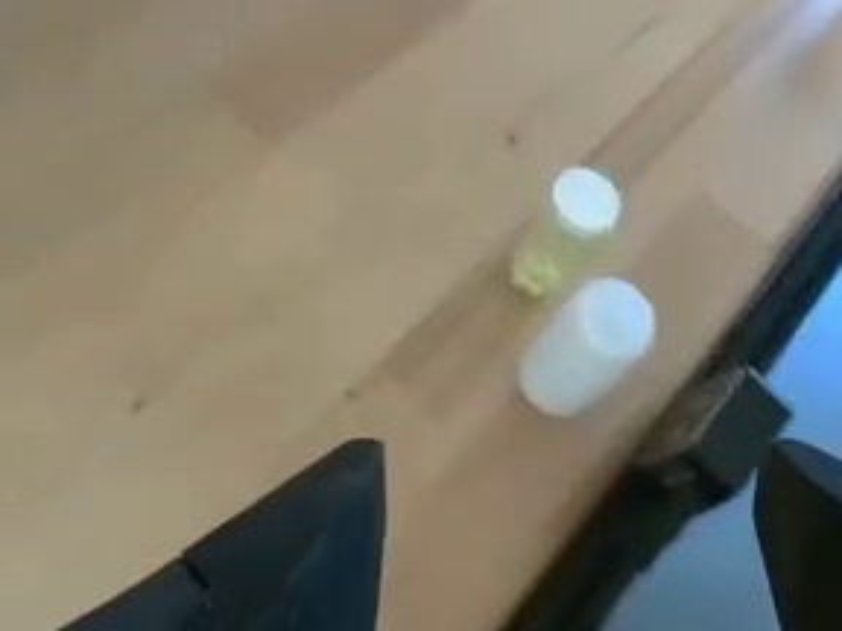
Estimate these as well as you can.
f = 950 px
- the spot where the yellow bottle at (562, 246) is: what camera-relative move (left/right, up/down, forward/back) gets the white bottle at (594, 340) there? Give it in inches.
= 0.3 to the left / 1.4 up / 1.6 forward
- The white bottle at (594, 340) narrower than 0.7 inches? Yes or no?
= No
